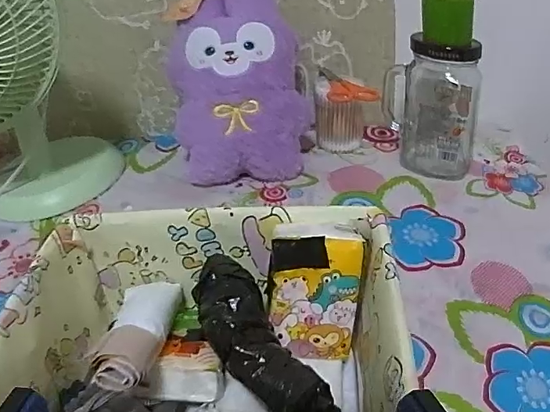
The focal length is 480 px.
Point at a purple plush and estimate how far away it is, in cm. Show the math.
Location: (244, 115)
Edges: (176, 91), (294, 75)
Apparent span = √((294 - 176)² + (91 - 75)²) = 119 px
Physical span ≈ 12.2 cm
Depth = focal length × physical span / apparent span = 480 × 12.2 / 119 = 49.2 cm
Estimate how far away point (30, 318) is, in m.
0.244
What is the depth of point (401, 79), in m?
0.450
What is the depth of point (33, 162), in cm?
51.2
